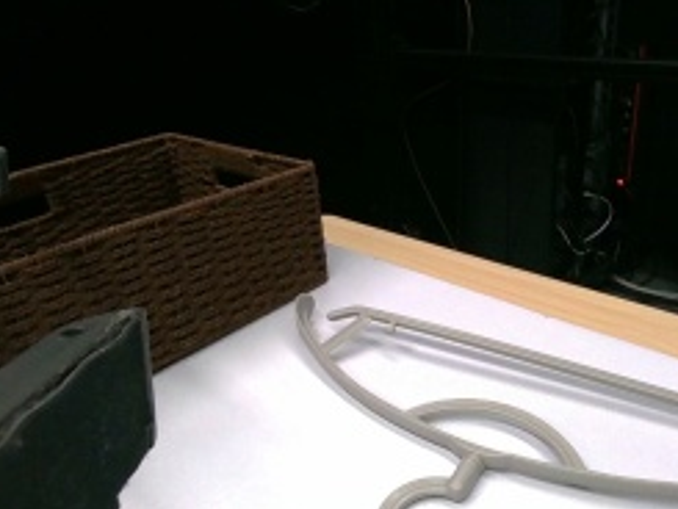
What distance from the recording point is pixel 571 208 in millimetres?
1718

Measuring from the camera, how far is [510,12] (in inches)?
52.44

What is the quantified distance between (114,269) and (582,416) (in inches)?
13.43

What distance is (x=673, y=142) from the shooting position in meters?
1.505

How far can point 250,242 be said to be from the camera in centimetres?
52.5

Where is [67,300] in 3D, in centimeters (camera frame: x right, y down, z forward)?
(-18.6, 3.2, 42.9)

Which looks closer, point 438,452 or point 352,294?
point 438,452

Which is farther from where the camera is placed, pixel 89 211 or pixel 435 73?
pixel 435 73

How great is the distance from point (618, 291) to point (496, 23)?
87.1cm

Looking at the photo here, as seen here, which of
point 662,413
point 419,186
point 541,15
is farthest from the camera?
point 419,186

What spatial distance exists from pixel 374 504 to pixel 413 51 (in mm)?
1167

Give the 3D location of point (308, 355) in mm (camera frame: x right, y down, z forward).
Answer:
(-24, 83, 491)

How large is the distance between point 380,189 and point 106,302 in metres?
1.098

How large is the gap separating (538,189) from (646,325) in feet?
3.544

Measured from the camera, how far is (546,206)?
4.998 ft

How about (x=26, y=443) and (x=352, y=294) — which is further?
(x=352, y=294)

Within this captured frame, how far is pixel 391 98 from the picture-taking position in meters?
1.381

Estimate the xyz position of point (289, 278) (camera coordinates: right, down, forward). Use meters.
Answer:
(-0.045, 0.022, 0.565)

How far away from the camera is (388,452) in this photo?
1.240ft

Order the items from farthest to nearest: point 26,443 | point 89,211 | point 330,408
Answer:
point 89,211 > point 330,408 > point 26,443

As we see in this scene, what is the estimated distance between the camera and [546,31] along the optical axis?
50.69 inches

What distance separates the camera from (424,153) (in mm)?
1552

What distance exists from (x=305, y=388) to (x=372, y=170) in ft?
3.479
